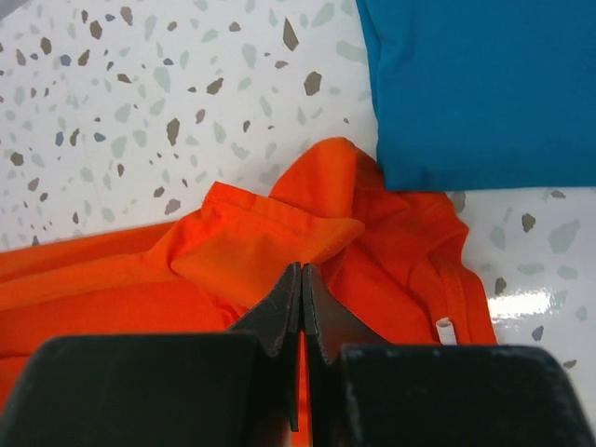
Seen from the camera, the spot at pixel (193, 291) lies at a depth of 337 mm.
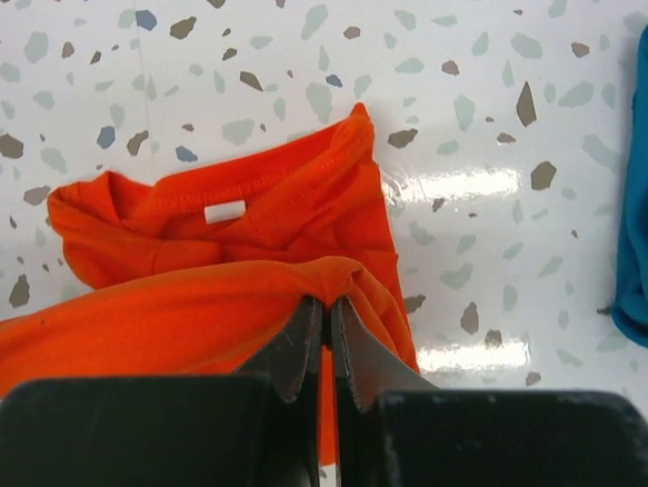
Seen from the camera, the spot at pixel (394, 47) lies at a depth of 276 mm.
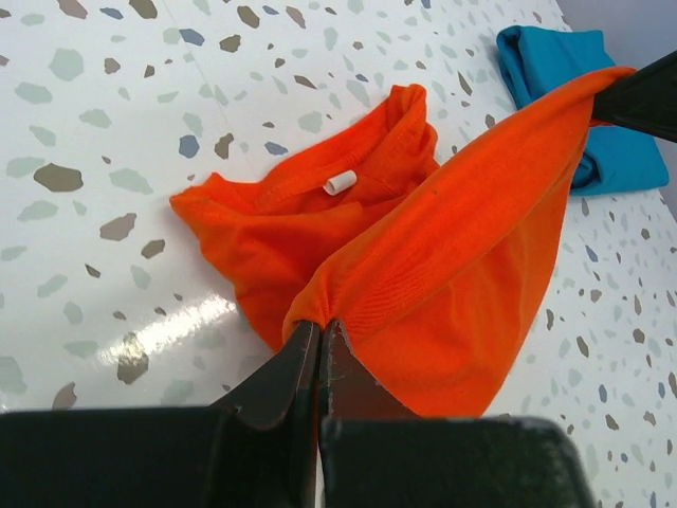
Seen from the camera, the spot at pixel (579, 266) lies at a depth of 407 mm.
